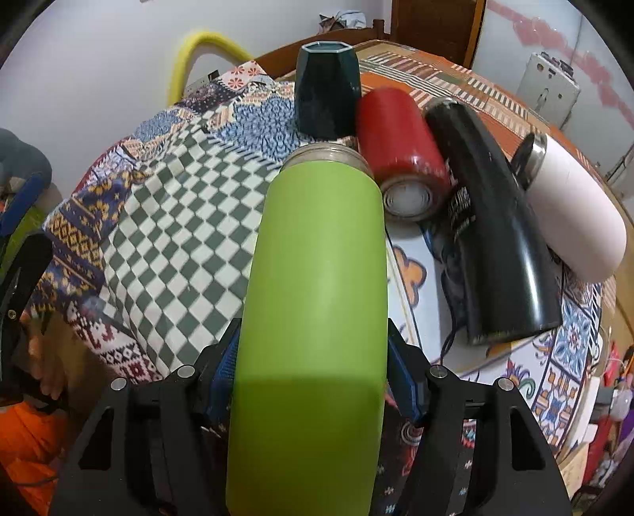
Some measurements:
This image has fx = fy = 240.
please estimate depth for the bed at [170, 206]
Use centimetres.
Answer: 19.4 centimetres.
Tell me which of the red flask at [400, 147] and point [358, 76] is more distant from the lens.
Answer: Point [358, 76].
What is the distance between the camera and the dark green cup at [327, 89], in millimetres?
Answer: 173 millimetres.
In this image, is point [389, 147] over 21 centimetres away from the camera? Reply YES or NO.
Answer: NO.
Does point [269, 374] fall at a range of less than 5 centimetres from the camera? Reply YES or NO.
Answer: NO.
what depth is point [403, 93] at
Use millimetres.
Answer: 154 millimetres.
